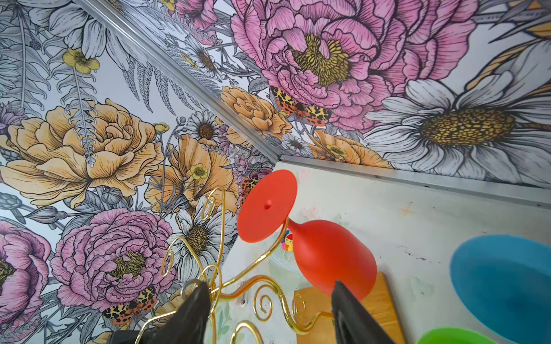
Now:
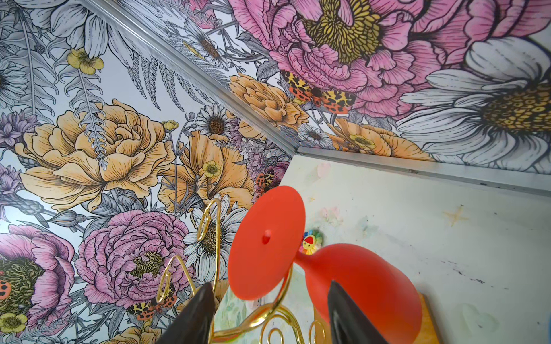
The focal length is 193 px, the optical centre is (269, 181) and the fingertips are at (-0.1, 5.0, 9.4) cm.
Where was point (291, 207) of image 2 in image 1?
[287, 184]
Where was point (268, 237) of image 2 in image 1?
[269, 205]
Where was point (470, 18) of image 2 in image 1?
[405, 64]
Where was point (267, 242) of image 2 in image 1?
[268, 208]
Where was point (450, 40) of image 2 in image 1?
[395, 77]
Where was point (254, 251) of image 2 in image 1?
[261, 213]
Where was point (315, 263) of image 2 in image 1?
[302, 229]
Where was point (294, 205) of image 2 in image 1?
[289, 183]
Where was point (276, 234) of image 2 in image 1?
[275, 203]
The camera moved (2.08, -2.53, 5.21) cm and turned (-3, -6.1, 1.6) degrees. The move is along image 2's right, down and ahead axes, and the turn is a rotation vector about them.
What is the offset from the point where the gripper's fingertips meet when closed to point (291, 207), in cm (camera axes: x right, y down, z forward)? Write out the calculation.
In image 1: (287, 184)
Lens distortion: small
Corrected for the turn = (287, 184) rotated by (3, 6.1, -1.6) degrees = (308, 173)
Parallax in y = 173 - 207 = -34 px
Pixels from centre = 173 - 181 = -8 px
Depth = (focal length * move down - pixels from centre * move ahead) / parallax = (193 * (-2.53) - (-8) * 5.21) / (-34) = (-488.29 - (-41.68)) / (-34) = -446.61 / (-34) = 13.1 cm
Right of the camera: about 1.4 cm
Down from the camera: about 1.6 cm
From the fingertips = (right, down, depth) - fingertips = (1.4, 1.6, 13.1) - (-0.1, 5.0, 9.4) = (1.5, -3.4, 3.7) cm
Between the fingers? no
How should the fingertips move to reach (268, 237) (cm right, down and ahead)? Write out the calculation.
In image 1: (269, 205)
Lens distortion: small
Corrected for the turn = (269, 205) rotated by (3, 6.1, -1.6) degrees = (290, 195)
Parallax in y = 195 - 237 = -42 px
Pixels from centre = 195 - 181 = 14 px
Depth = (focal length * move down - pixels from centre * move ahead) / parallax = (193 * (-2.53) - 14 * 5.21) / (-42) = (-488.29 - 72.94) / (-42) = -561.23 / (-42) = 13.4 cm
Right of the camera: about -0.1 cm
Down from the camera: about 3.6 cm
From the fingertips = (right, down, depth) - fingertips = (-0.1, 3.6, 13.4) - (-0.1, 5.0, 9.4) = (0.0, -1.4, 4.0) cm
Between the fingers? no
